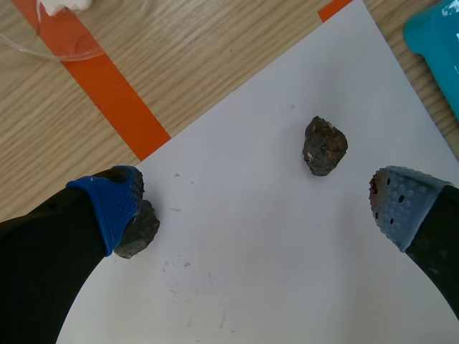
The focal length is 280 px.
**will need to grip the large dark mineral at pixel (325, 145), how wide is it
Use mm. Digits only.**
20

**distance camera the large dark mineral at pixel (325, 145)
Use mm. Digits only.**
129

